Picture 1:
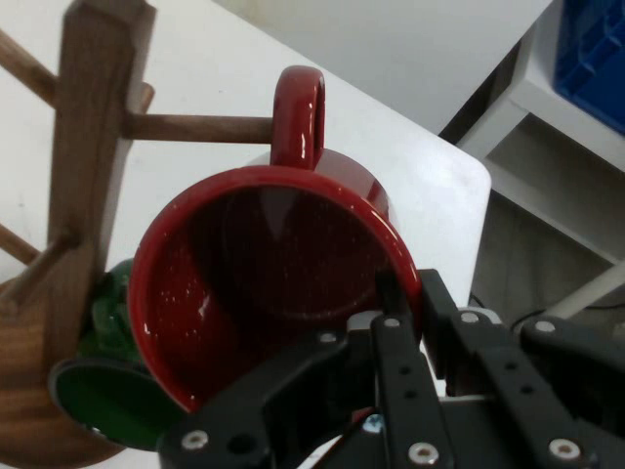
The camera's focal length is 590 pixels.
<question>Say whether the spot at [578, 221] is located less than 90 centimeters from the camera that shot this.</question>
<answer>No</answer>
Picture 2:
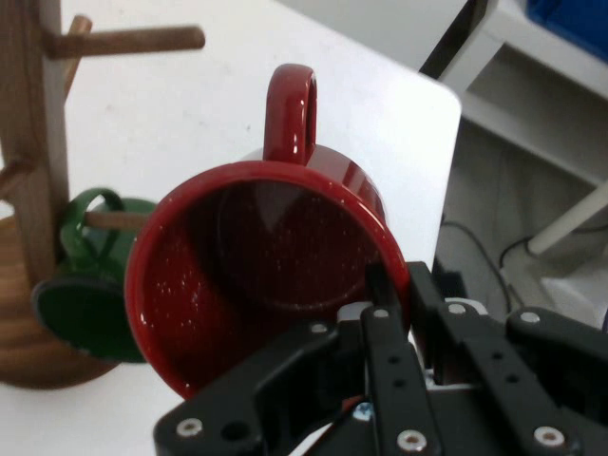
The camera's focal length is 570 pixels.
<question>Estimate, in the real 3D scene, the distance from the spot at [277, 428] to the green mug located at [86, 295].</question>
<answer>23.8 centimeters</answer>
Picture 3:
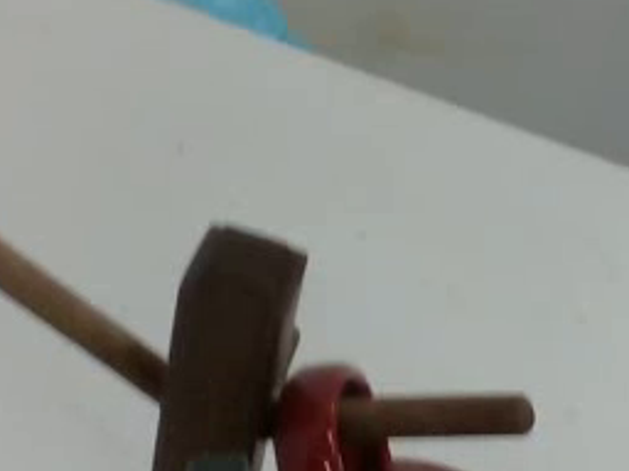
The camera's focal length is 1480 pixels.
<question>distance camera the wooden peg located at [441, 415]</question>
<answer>31.2 centimeters</answer>
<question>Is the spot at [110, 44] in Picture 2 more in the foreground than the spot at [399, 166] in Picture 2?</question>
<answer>Yes</answer>
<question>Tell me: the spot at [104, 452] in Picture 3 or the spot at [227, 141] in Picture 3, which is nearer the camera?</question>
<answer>The spot at [104, 452] in Picture 3</answer>
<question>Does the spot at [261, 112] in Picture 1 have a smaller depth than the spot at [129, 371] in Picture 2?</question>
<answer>No</answer>
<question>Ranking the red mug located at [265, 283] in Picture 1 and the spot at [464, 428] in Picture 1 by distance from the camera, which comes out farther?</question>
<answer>The red mug located at [265, 283] in Picture 1</answer>
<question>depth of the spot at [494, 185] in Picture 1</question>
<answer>130.0 centimeters</answer>
